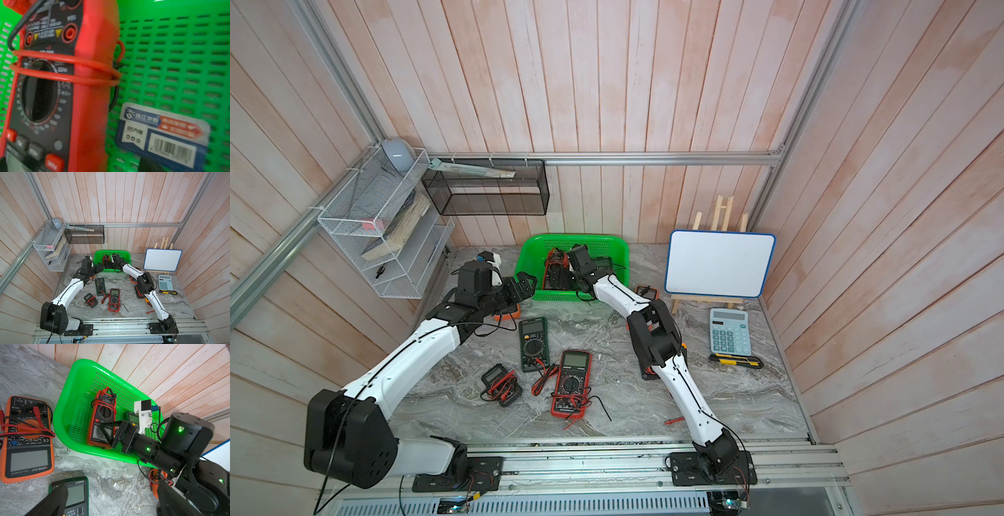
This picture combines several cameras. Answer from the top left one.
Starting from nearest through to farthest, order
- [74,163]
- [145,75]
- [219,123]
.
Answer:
[74,163], [219,123], [145,75]

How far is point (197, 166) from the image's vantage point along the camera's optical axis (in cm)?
11.6

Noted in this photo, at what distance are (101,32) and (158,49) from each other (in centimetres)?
7.4

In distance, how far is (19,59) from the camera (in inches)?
3.45

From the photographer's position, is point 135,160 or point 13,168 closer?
point 13,168

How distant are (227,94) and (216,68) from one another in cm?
1.8

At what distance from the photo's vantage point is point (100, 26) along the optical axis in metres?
0.080

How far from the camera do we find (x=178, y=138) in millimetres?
121

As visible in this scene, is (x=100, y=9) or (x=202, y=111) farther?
(x=202, y=111)

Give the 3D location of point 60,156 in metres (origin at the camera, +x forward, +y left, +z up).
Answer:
(0.071, 0.029, -0.035)

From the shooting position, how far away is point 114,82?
92 millimetres

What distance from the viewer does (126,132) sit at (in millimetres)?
131

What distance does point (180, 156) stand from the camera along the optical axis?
118mm

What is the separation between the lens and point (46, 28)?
0.276 feet

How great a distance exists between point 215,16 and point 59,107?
0.437ft

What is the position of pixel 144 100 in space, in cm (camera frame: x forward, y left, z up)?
(13.4, -2.3, -1.2)

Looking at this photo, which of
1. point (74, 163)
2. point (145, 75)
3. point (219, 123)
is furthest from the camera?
point (145, 75)

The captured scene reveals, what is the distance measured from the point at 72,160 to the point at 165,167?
7.7cm

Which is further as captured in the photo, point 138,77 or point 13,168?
point 138,77

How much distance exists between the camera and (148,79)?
5.40 inches

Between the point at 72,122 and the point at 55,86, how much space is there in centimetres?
2.3

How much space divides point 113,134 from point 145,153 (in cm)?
2.8

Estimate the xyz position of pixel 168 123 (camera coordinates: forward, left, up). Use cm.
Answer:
(12.5, -3.8, -2.6)
